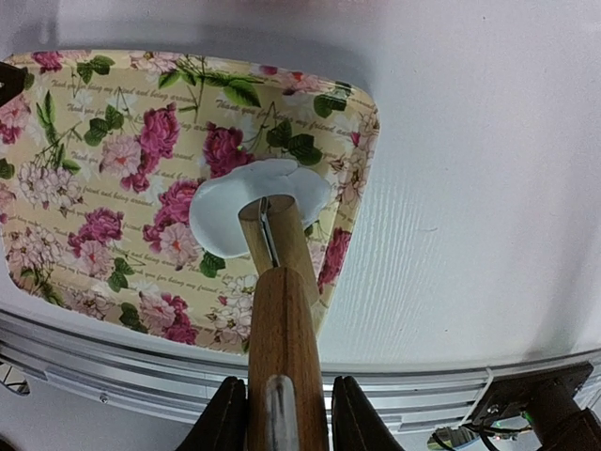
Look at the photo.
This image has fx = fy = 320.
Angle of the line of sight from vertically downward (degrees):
21
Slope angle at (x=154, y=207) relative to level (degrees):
1
